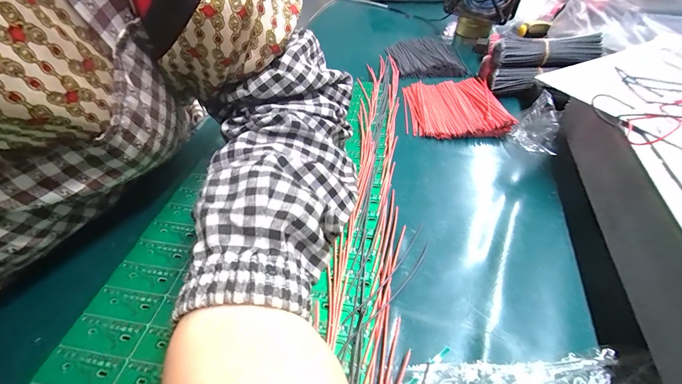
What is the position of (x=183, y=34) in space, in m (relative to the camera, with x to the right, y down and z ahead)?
(-0.097, -0.097, 0.184)

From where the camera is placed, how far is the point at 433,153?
0.326 m

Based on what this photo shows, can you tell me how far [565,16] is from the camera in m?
0.448

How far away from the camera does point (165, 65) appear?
20.5 centimetres

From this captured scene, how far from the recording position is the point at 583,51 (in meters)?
0.347

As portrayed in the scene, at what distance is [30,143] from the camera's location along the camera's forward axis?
6.68 inches

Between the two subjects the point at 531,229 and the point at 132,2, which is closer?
the point at 132,2

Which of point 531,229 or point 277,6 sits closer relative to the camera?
point 277,6

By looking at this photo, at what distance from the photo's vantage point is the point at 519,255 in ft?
0.750

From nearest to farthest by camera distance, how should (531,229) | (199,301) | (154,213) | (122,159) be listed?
(199,301) → (122,159) → (531,229) → (154,213)

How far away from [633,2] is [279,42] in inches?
24.34

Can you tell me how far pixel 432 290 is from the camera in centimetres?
21.6

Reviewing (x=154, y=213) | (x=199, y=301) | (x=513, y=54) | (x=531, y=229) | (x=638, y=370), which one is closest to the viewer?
(x=199, y=301)

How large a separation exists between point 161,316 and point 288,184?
0.416ft

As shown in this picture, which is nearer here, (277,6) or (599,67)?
(277,6)

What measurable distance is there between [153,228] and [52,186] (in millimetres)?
75

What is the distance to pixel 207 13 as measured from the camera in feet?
0.574

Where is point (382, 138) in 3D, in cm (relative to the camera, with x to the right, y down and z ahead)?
(4.6, -5.9, 33.1)

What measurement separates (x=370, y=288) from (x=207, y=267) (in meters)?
0.109

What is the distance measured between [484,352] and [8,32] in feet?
0.962

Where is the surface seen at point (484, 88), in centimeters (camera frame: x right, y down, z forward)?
(18.6, -13.4, 39.0)

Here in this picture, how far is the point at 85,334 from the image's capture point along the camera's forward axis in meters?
0.190

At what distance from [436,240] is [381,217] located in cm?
4.8
